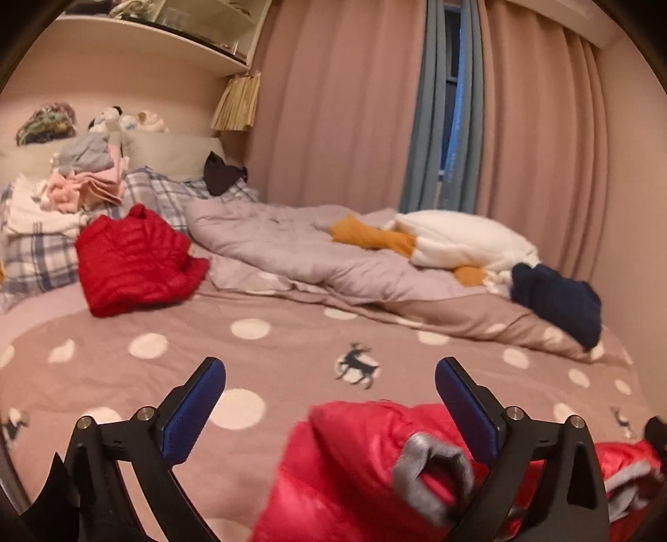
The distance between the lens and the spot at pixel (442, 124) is 104.2 centimeters.
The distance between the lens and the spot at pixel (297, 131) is 131.3 centimeters.
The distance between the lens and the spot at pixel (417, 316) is 51.2 centimeters.
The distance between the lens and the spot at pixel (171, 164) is 93.0 centimeters.
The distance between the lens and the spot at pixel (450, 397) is 9.6 centimeters.
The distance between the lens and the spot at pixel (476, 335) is 47.4 centimeters.
